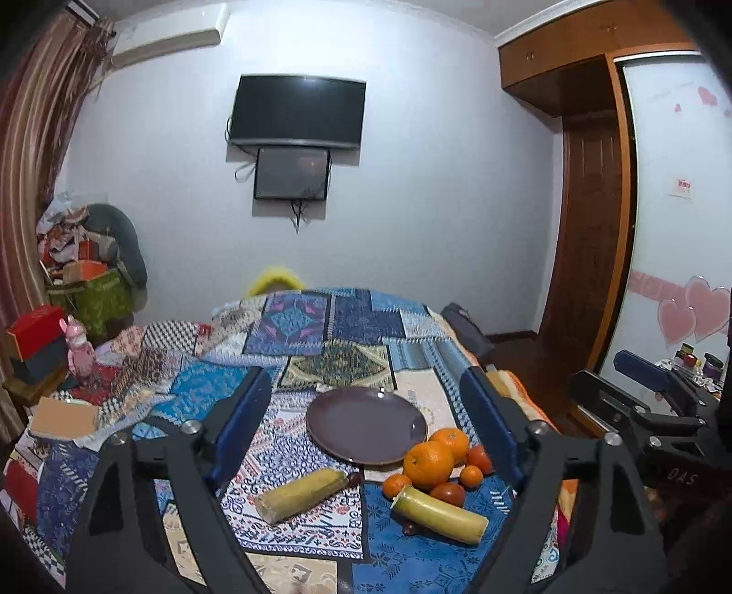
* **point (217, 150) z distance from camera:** 1.27 m.
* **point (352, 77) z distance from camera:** 1.32 m.
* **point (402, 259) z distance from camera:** 1.74 m.
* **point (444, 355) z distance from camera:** 0.67 m.
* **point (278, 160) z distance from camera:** 1.31 m.
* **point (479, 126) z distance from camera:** 1.59 m.
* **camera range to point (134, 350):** 0.77 m.
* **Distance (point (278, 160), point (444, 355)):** 1.26 m.
